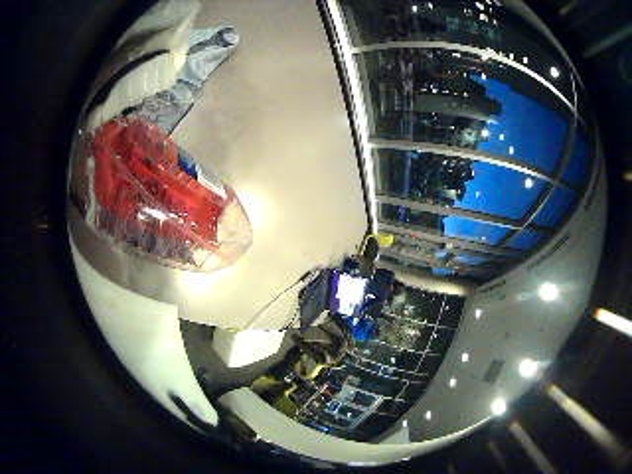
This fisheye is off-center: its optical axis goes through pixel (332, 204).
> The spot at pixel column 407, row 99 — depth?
Estimated at 2.996 m.
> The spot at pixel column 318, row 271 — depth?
Estimated at 0.710 m.
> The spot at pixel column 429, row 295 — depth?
Estimated at 4.650 m.
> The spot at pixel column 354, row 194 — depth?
Estimated at 0.961 m.
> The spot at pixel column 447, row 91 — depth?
Estimated at 2.642 m.
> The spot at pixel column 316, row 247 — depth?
Estimated at 0.659 m.
